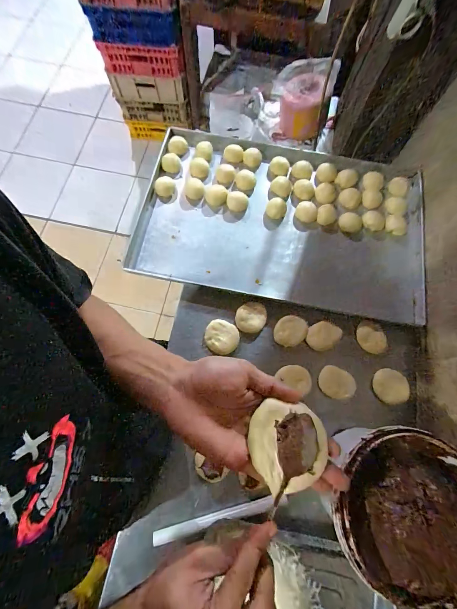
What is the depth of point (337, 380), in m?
0.585
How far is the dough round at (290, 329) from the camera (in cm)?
62.6
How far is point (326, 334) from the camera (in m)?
0.620
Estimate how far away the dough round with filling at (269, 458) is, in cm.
23.9
